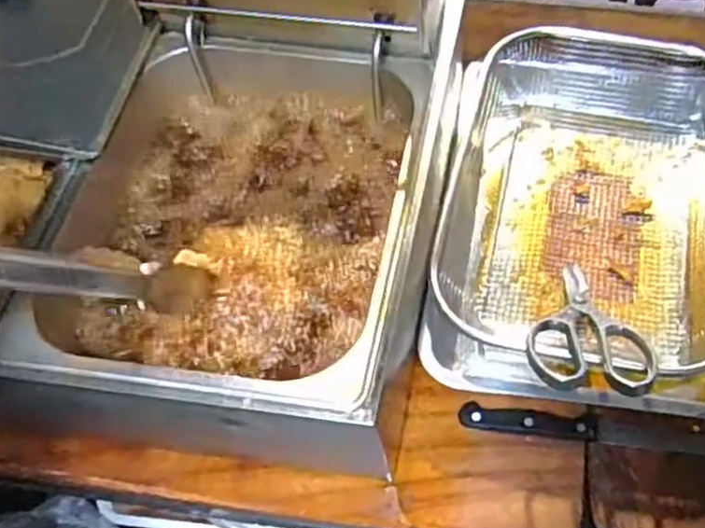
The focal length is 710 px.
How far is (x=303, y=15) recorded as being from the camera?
63.0 cm

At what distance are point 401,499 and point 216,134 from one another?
1.202 ft

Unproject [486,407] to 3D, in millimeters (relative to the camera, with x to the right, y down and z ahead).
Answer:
(118, 125, 600)

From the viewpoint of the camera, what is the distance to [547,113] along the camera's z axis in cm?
77.0

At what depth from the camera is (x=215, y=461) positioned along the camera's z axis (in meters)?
0.620

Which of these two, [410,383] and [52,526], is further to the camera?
[52,526]

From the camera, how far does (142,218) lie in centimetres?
64.7

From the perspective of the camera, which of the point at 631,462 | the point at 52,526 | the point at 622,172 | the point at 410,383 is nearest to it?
the point at 631,462

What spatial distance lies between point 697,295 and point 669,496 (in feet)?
0.627

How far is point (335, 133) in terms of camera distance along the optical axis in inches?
26.02

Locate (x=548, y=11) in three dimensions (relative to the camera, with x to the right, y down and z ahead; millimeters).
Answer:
(205, -261, 723)

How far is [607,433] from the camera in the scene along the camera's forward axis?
57.7 centimetres

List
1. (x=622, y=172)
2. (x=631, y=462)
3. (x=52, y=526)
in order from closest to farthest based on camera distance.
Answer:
(x=631, y=462) → (x=622, y=172) → (x=52, y=526)

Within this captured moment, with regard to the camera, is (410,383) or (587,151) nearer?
(410,383)

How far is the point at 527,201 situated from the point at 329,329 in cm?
27.6

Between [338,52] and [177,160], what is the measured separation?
0.174 meters

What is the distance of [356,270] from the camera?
58.7 cm

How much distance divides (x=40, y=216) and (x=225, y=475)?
0.251 meters

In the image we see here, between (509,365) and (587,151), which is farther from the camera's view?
(587,151)

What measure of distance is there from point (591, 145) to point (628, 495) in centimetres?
37.4

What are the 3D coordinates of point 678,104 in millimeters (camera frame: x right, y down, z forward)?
(347, -170, 716)

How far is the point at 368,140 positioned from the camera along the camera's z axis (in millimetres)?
650

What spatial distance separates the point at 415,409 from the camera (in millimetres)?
615
